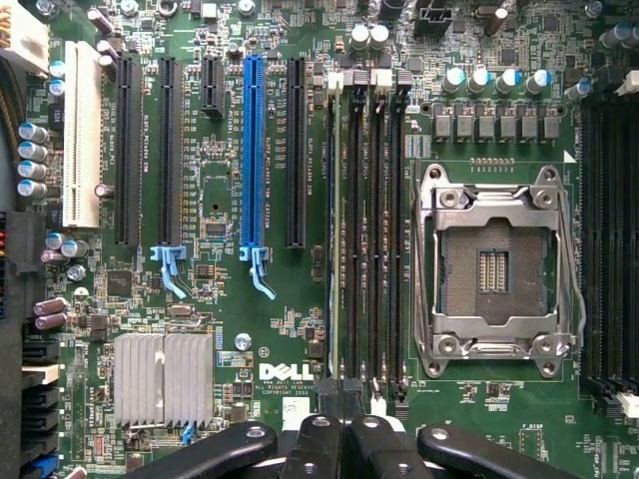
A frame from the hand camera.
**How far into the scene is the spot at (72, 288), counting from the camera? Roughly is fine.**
19 cm or so.

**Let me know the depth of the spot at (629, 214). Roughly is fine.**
The spot at (629, 214) sits about 19 cm away.

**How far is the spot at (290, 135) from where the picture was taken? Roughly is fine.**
The spot at (290, 135) sits about 19 cm away.

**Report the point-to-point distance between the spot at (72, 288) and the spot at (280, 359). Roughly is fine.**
Roughly 11 cm.

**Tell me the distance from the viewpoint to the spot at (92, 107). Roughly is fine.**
It's roughly 19 cm from the lens.

